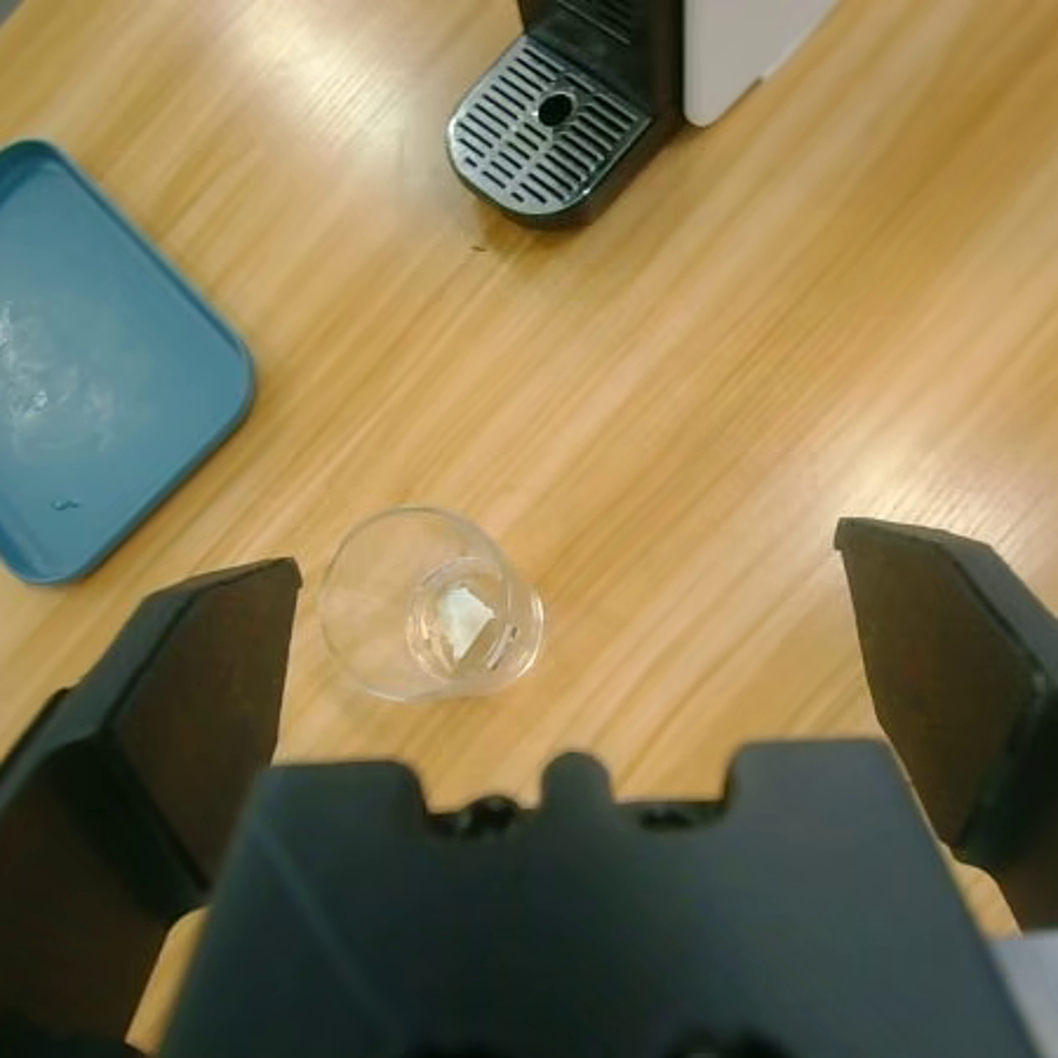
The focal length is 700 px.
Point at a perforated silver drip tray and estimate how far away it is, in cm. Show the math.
Position in the image: (541, 130)
Edges: (491, 198), (585, 74)
Span in pixels = √((585 - 491)² + (198 - 74)²) = 156 px
Physical span ≈ 7.4 cm
Distance = focal length × physical span / span in pixels = 700 × 7.4 / 156 = 33.2 cm
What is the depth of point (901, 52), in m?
0.334
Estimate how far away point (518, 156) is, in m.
0.328
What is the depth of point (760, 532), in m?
0.317
